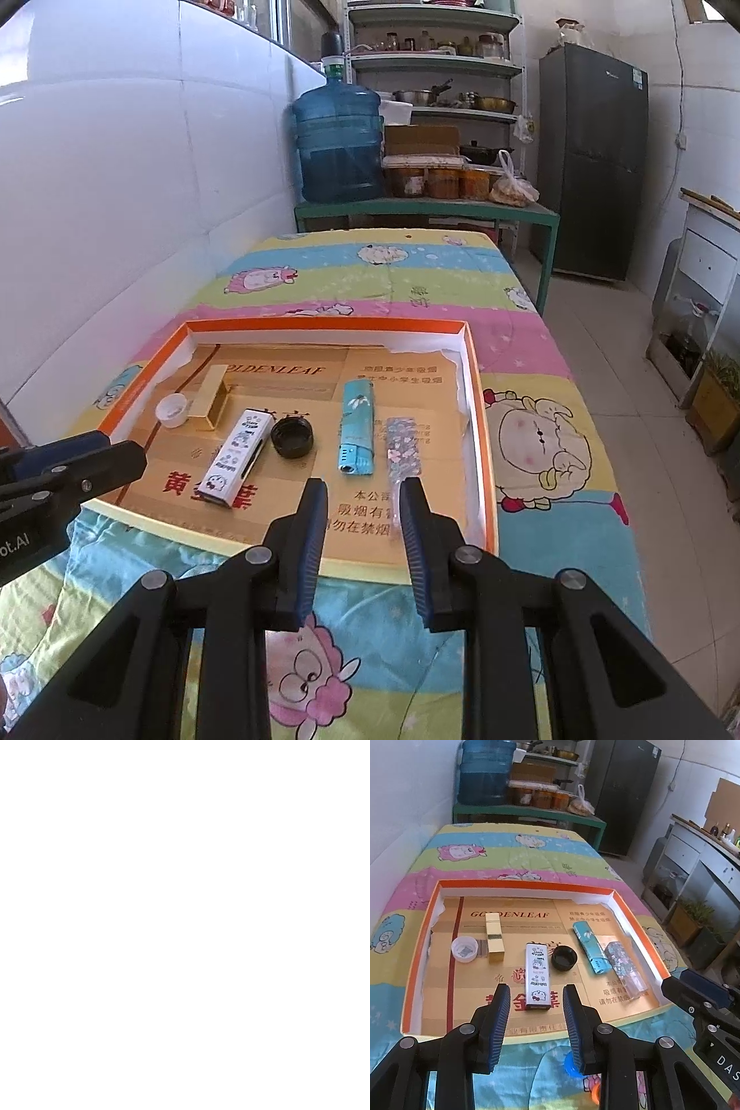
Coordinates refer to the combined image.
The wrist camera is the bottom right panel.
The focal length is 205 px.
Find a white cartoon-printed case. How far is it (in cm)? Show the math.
Pixel: (537, 976)
Edge pixels: (524, 976), (549, 976)
Apparent size = 549 - 524 = 25 px
Physical size: about 2.7 cm
Distance from the camera = focal length * physical size / apparent size = 205 * 2.7 / 25 = 22.1 cm
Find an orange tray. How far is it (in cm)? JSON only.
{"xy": [631, 919], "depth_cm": 30.6}
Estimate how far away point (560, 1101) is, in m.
0.140
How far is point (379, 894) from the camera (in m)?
0.247
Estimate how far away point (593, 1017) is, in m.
0.088
